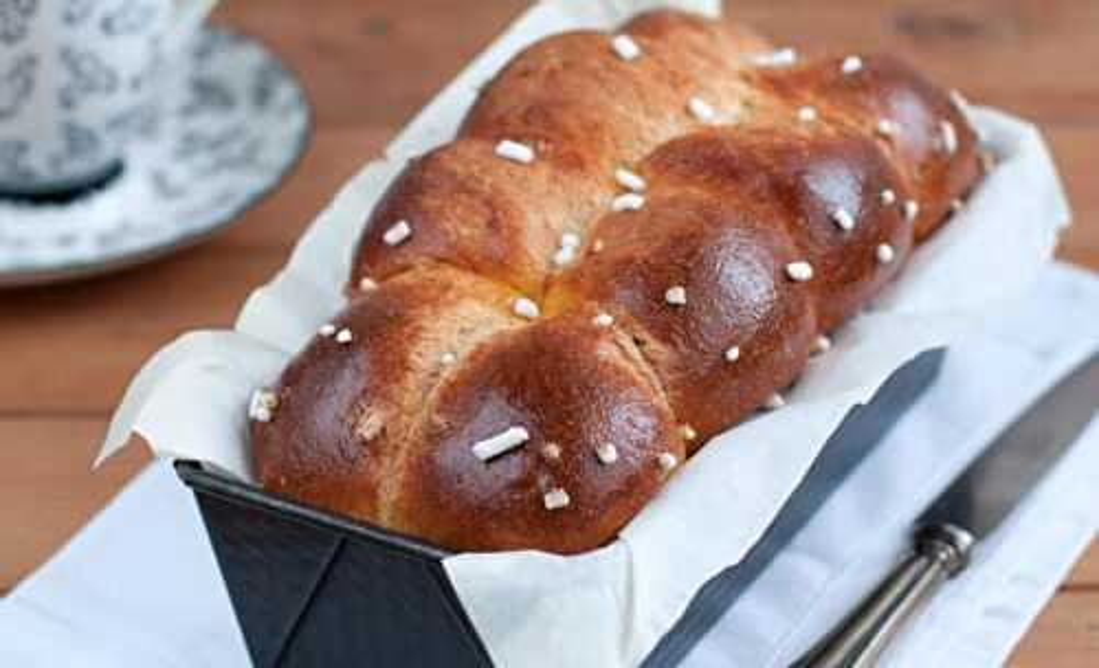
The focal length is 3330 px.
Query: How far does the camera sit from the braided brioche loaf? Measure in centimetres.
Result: Approx. 89.4 centimetres
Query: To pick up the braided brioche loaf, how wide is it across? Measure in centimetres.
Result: Approx. 11.2 centimetres
